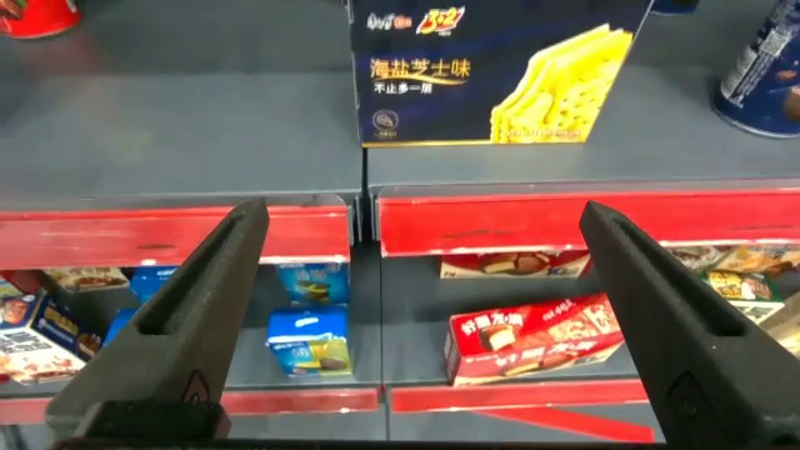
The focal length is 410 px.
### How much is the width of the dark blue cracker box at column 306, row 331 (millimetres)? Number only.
90

